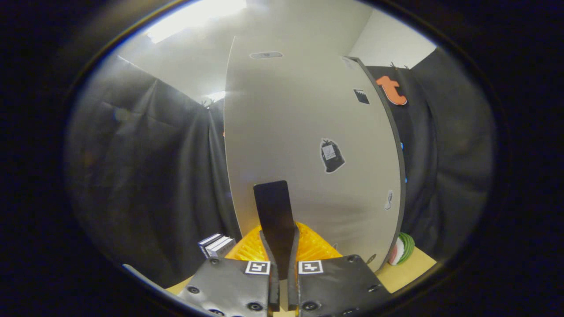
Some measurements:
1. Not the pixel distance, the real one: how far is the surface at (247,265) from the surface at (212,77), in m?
It comes to 1.731 m.
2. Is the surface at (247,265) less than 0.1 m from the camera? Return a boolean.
true
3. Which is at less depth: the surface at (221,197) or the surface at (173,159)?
The surface at (173,159) is closest.
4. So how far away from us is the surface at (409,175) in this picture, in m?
I'd say 0.613 m.
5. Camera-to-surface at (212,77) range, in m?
Its depth is about 1.124 m.
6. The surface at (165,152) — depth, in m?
I'd say 0.559 m.
